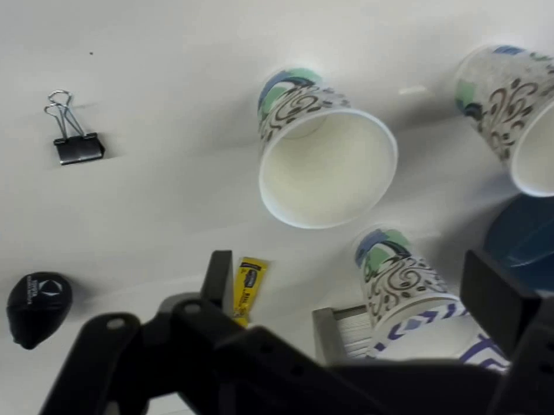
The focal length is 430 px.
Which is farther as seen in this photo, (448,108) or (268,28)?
(448,108)

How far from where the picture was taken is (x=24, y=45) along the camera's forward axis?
0.30 metres

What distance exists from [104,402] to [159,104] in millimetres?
289

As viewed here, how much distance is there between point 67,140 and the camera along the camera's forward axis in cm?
33.5

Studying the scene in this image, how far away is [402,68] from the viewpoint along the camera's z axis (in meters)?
0.35

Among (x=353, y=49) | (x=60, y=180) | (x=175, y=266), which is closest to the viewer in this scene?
(x=353, y=49)

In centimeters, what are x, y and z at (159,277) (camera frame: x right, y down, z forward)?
(-12.5, 7.4, 45.3)

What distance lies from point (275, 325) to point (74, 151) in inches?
12.56

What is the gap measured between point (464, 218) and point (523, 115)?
0.694 ft

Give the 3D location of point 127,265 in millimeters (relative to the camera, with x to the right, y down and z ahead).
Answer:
(-153, 60, 435)

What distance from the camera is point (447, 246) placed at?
498 mm

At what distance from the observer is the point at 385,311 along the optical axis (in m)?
0.36

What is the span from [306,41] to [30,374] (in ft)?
1.65

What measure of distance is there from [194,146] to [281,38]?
0.11m

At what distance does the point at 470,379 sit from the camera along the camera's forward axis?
92 mm

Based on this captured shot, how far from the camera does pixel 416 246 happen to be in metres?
0.49

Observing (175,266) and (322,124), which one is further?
(175,266)

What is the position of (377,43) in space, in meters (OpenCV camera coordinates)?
(0.078, -0.128, 0.337)

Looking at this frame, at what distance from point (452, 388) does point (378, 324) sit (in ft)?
0.91

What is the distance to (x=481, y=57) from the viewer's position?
1.143 ft

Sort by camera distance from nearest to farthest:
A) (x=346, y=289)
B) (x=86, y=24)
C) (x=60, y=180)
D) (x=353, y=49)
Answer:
(x=86, y=24) < (x=353, y=49) < (x=60, y=180) < (x=346, y=289)

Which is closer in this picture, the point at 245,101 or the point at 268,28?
the point at 268,28

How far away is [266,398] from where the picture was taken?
0.08 meters
